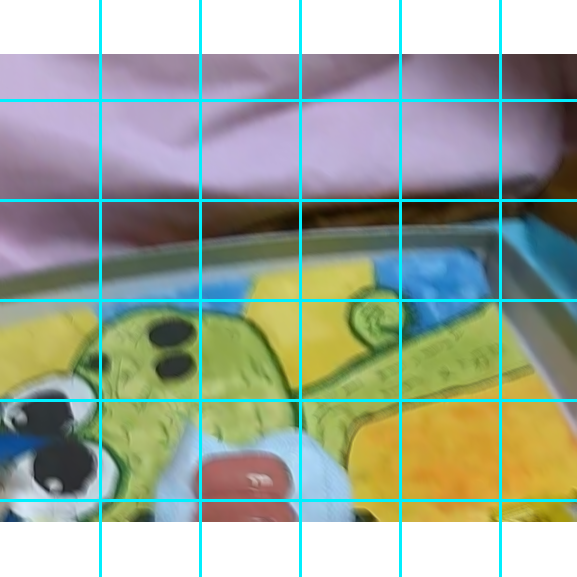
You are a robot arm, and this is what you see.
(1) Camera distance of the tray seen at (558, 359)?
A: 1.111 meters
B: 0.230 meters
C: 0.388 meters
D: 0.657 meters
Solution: B
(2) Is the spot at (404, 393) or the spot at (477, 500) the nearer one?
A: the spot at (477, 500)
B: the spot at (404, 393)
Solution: A
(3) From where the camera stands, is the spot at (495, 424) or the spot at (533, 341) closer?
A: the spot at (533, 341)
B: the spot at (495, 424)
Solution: B
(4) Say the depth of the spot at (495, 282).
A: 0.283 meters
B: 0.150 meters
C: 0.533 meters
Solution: A
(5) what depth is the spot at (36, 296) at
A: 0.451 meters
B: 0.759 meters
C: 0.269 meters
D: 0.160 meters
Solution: C
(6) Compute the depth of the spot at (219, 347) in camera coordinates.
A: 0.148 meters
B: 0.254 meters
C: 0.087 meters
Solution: B
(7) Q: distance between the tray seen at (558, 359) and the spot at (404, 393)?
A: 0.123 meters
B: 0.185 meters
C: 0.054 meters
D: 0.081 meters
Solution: D
